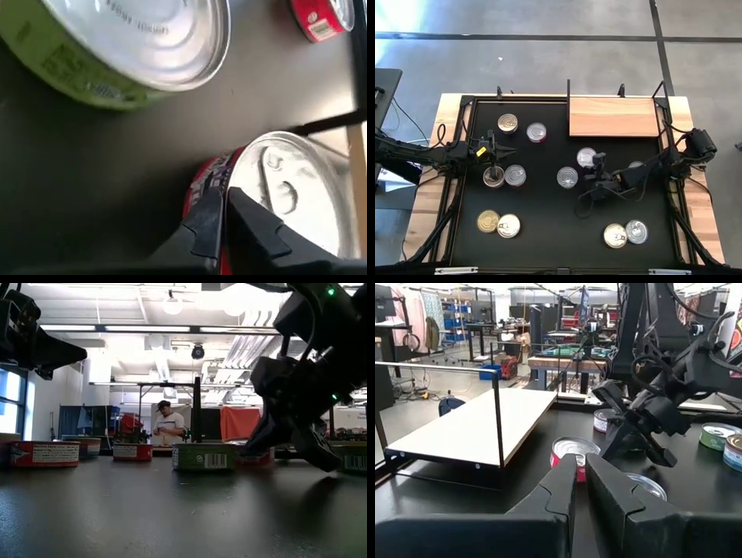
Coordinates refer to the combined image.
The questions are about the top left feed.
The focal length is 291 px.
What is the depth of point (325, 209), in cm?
16.9
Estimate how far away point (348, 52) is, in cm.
40.1
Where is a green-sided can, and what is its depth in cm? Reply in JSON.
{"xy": [132, 34], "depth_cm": 8.8}
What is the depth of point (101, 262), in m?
0.100
